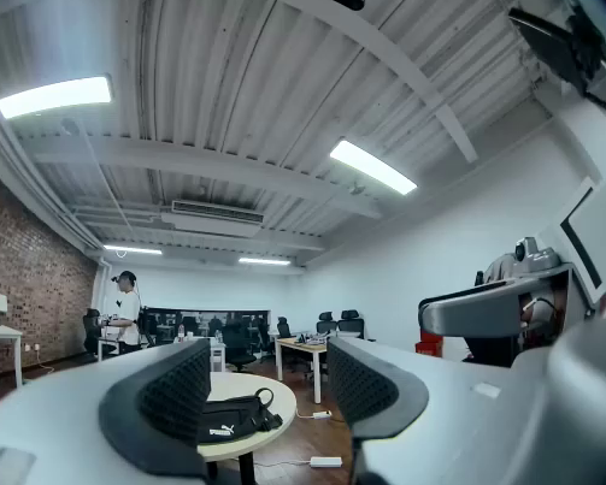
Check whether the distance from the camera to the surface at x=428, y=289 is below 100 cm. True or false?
False
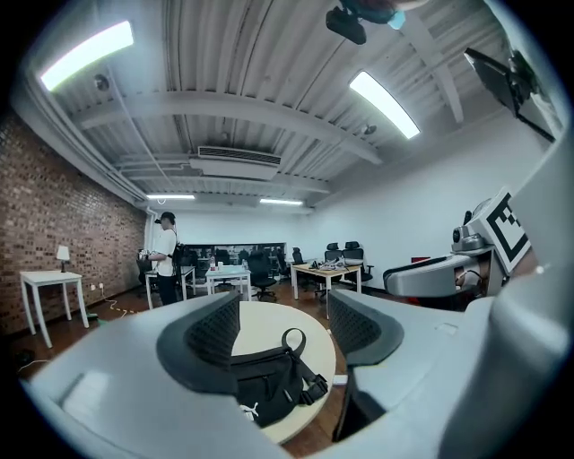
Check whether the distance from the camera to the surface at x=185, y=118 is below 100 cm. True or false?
False
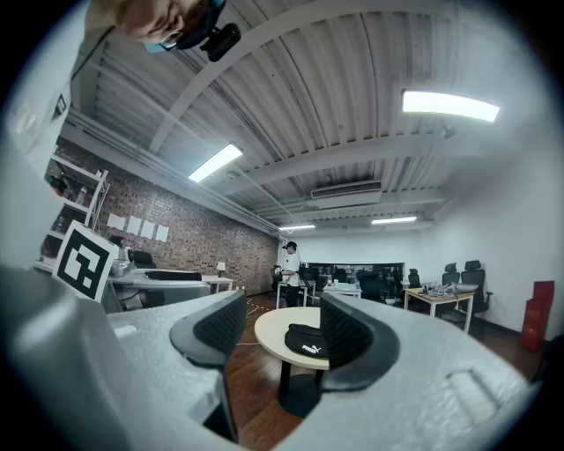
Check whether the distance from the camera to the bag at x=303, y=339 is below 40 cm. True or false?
False
